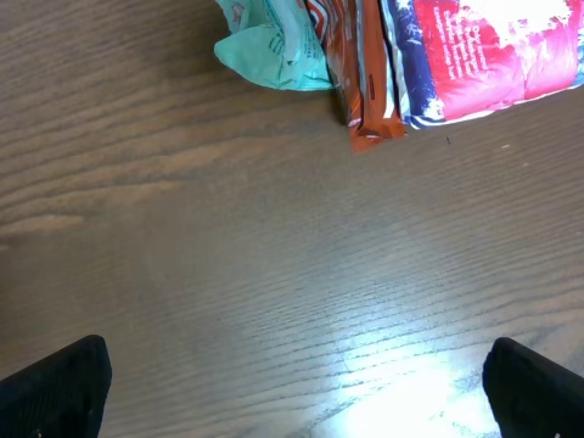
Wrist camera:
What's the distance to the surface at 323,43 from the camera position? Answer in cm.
That's 24.4 centimeters.
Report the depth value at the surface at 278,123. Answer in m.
Close to 0.267 meters.
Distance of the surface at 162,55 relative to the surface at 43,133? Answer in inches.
approx 4.0 inches
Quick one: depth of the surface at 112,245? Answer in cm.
I'd say 27.8 centimeters.
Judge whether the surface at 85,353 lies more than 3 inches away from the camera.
yes
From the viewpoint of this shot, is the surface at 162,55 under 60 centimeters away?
yes
